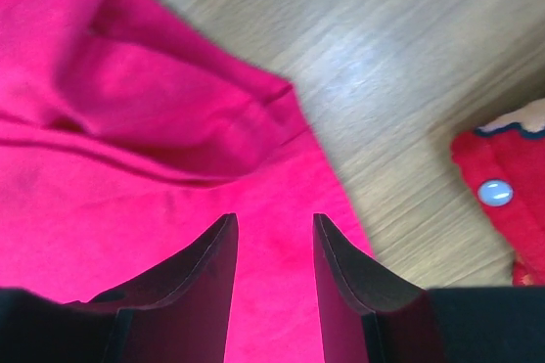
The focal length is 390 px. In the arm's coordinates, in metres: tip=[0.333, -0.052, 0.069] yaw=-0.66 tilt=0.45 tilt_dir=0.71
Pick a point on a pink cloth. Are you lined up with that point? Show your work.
Pink cloth: pixel (122, 132)
Spot straight below the gripper: (266, 166)
Error right in the picture ≈ -0.058 m
Error up in the picture ≈ 0.031 m
Picture right, in the arm's axes = (cos(yaw), sin(yaw)) = (cos(-0.66), sin(-0.66)) = (0.790, -0.613)
Picture up, in the arm's axes = (-sin(yaw), cos(yaw)) = (0.613, 0.790)
Move = error right * picture right + error up * picture up = -0.058 * (0.790, -0.613) + 0.031 * (0.613, 0.790) = (-0.027, 0.060) m
Target = tip + move = (0.333, -0.052) + (-0.027, 0.060) = (0.306, 0.008) m
Length of the move = sqrt((-0.027)^2 + 0.060^2) = 0.066 m
Lined up (within 0.02 m)? 0.066 >= 0.02, so no
